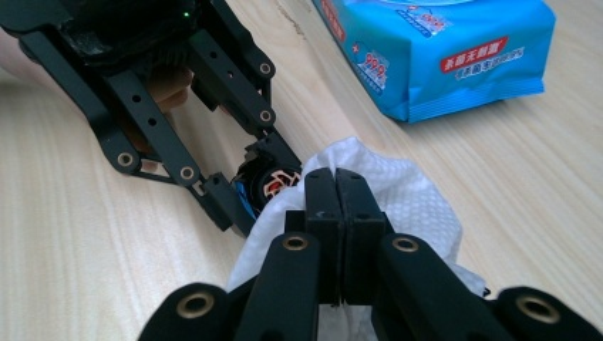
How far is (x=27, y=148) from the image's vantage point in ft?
0.664

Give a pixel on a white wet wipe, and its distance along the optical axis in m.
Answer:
(398, 192), 0.112 m

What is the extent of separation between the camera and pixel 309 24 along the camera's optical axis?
0.941 feet

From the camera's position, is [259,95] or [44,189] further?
[44,189]

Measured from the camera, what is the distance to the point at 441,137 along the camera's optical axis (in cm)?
22.4

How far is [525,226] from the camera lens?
19.0cm

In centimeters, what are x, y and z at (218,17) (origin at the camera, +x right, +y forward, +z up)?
(-3.6, 13.5, 6.7)

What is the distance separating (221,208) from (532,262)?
0.179 meters

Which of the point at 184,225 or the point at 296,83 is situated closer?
the point at 184,225

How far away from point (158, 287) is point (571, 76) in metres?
0.355

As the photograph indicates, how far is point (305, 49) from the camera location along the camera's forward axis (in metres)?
0.268

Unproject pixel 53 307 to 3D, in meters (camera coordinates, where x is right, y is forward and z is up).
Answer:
(-0.125, 0.155, -0.069)

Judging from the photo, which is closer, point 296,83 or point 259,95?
point 259,95

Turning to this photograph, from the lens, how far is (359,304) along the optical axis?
0.076 meters

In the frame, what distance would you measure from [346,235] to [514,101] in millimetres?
244

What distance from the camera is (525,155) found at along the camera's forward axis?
21.8 centimetres

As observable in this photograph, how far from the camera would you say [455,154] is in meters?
0.217

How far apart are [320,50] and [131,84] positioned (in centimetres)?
18.5
